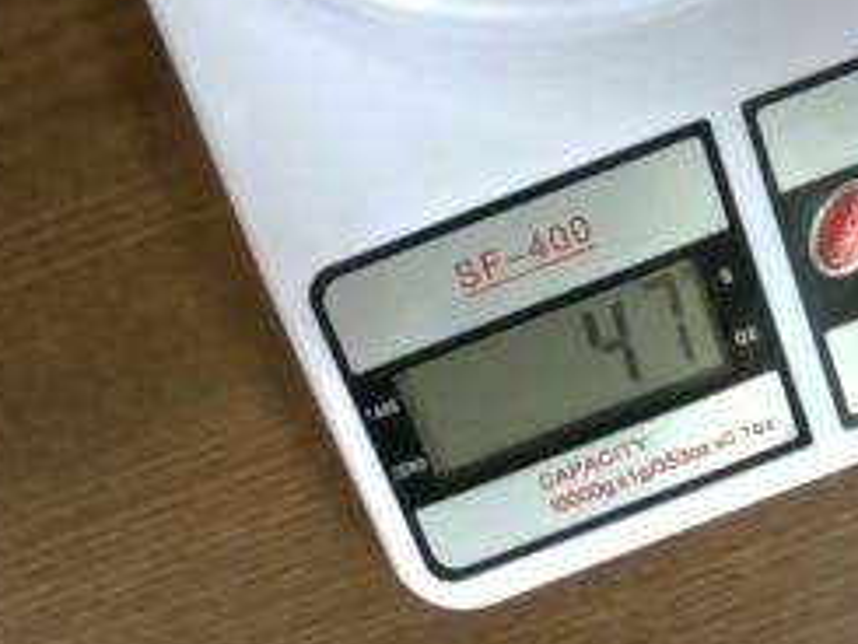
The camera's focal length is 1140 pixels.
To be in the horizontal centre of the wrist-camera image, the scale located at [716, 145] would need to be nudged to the left.
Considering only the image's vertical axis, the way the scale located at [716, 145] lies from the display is up.
